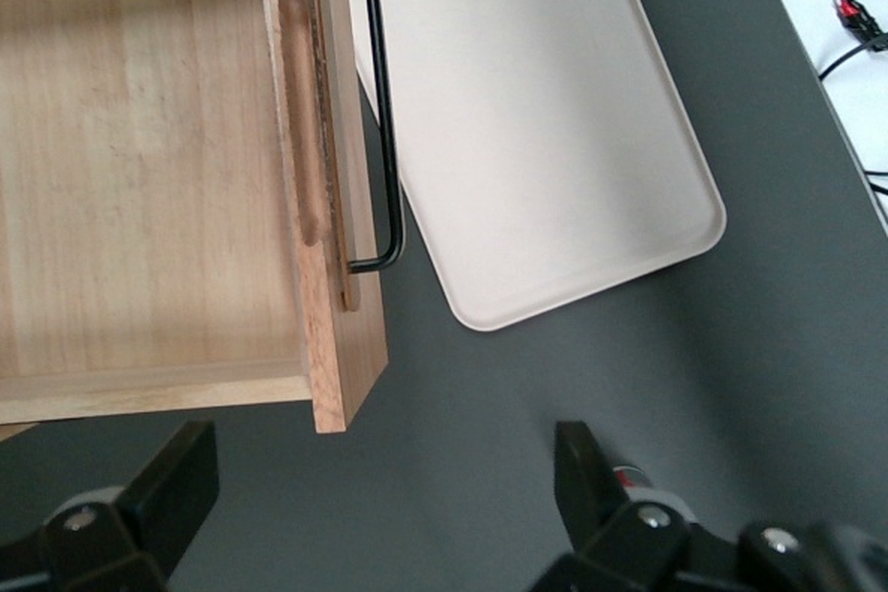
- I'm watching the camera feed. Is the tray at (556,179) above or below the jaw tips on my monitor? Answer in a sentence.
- The tray at (556,179) appears above the jaw tips in the camera image.
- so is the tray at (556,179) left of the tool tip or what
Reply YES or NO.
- NO
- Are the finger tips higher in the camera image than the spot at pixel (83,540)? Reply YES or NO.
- YES.
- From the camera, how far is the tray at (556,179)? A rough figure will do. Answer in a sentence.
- Measured from the camera, the tray at (556,179) is 56 centimeters away.
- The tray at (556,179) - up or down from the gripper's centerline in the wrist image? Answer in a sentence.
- In this camera frame, the fingers aim at the tray at (556,179) once they move up.
